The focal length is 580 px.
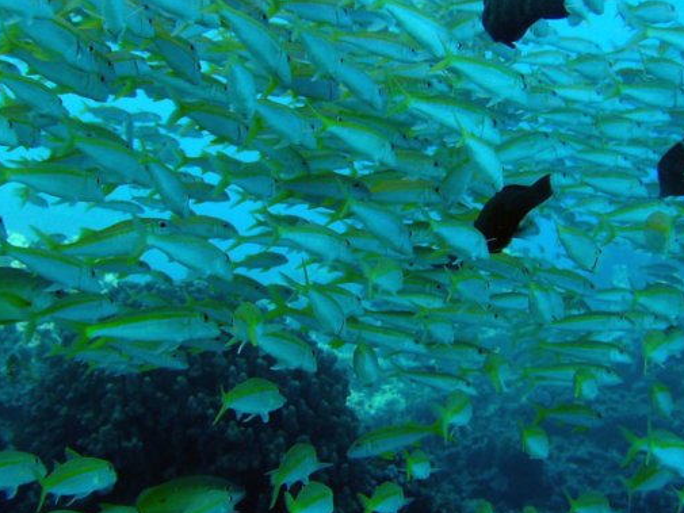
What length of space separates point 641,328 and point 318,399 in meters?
3.53

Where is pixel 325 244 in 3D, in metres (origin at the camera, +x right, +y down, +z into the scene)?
(-0.13, -0.10, 4.39)

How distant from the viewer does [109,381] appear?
266 inches

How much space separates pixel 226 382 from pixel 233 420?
0.56 metres

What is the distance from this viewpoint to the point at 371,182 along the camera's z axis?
187 inches

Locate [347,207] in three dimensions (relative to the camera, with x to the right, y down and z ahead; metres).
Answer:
(0.04, -0.37, 4.32)

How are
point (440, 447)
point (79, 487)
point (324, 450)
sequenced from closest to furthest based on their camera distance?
1. point (79, 487)
2. point (324, 450)
3. point (440, 447)

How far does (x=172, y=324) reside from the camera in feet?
12.3

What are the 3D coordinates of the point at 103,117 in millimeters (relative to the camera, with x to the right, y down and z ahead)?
(-3084, -1806, 7358)

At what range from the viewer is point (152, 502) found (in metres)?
3.82

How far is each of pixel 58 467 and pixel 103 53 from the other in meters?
3.07

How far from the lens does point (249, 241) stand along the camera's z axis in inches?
192

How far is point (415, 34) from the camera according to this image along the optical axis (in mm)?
4065

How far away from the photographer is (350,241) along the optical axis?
4.77 m

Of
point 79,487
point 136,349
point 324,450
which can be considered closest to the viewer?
point 79,487

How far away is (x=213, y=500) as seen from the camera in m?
3.74

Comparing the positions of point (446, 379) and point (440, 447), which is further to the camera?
point (440, 447)

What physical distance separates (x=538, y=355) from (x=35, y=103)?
7131 millimetres

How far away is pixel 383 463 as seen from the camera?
6868 millimetres

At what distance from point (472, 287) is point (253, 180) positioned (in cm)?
197

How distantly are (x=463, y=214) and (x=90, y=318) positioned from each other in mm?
2965

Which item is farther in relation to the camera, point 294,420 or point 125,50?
point 294,420
